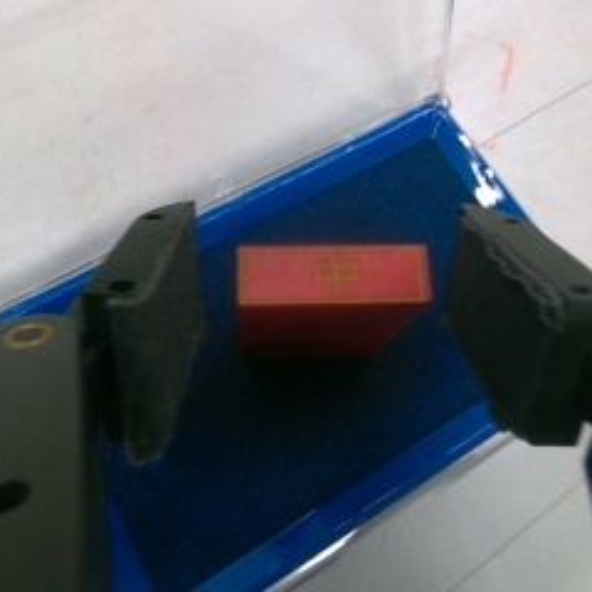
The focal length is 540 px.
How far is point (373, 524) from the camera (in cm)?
13.1
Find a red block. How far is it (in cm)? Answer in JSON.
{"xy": [334, 297], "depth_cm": 9.2}
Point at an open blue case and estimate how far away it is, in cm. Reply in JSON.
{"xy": [284, 494], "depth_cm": 11.8}
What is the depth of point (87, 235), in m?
0.150
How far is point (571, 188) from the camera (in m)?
0.164
